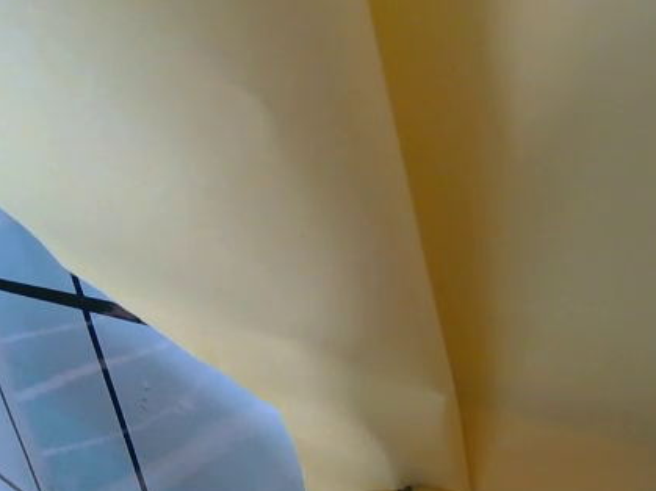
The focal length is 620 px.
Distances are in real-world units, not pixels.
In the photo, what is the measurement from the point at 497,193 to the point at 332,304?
30 mm

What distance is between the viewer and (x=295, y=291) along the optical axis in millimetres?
90

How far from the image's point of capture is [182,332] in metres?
0.120

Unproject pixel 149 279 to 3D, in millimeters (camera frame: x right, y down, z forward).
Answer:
(-32, 6, 114)

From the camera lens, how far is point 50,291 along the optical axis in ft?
0.551

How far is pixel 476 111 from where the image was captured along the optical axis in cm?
6.4

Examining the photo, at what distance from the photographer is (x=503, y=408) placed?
0.073m

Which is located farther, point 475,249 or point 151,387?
point 151,387

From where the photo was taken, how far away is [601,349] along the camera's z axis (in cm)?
6.1

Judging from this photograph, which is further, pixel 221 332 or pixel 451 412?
pixel 221 332

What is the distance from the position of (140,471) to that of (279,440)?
2.80 inches

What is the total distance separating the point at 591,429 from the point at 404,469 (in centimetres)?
3.1

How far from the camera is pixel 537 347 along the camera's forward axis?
2.64 inches

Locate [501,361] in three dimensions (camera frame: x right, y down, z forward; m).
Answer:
(0.021, 0.014, 0.071)

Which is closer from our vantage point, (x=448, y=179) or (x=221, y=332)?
(x=448, y=179)

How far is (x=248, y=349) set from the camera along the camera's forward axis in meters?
0.105

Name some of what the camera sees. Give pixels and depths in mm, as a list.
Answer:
- paper (600, 149): 56 mm
